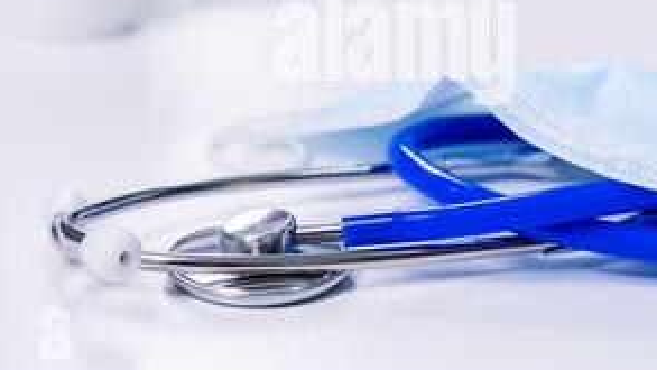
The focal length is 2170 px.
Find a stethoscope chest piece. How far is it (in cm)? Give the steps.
Position in the image: (254, 243)
Endpoints: (171, 250), (348, 272)
Size in pixels = √((348 - 171)² + (272 - 250)²) = 178 px
Physical size ≈ 4.9 cm
Distance = focal length · physical size / size in pixels = 2170 · 4.9 / 178 = 59.7 cm
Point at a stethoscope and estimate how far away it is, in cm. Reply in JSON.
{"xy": [454, 223], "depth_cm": 58.7}
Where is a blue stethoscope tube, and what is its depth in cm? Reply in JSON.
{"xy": [604, 200], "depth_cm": 59.0}
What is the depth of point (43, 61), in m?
0.77
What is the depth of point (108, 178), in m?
0.66
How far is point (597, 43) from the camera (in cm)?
79.6
